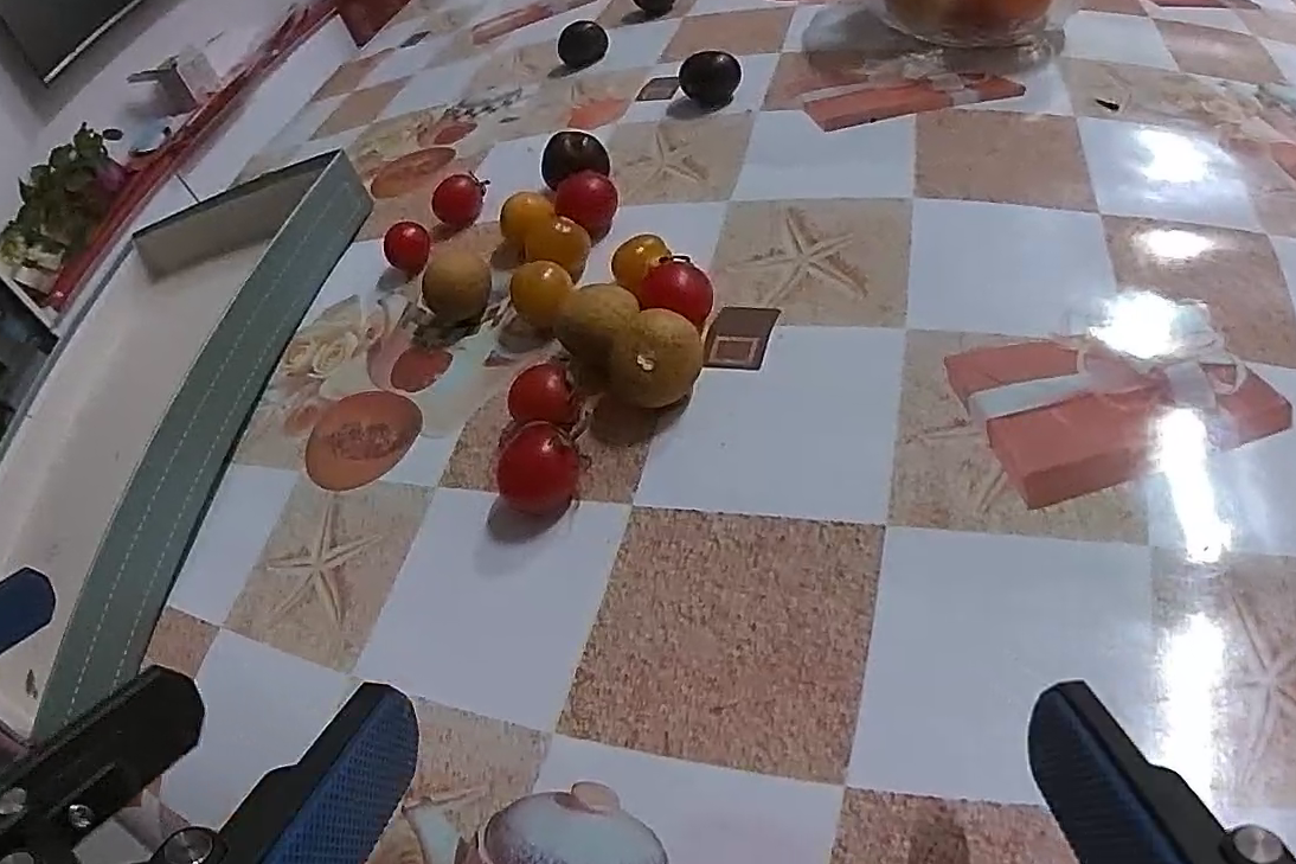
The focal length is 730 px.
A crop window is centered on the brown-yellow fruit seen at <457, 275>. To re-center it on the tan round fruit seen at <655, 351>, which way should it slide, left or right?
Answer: right
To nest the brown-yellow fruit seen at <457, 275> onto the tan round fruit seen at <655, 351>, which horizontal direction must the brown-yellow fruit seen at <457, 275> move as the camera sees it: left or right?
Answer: right
